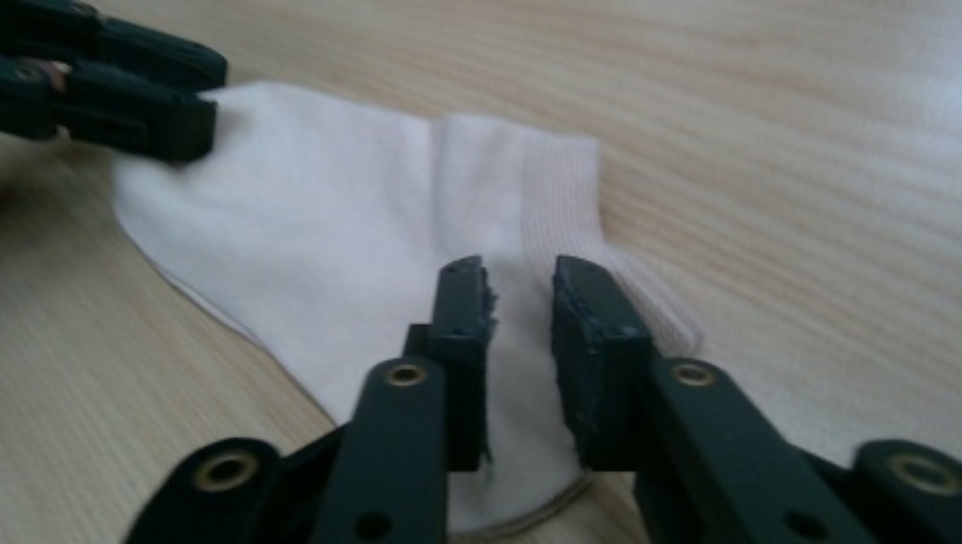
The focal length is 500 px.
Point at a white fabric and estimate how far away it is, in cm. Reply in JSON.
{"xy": [302, 230], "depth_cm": 13.9}
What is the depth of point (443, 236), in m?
0.12
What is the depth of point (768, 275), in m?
0.11
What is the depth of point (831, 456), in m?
0.09
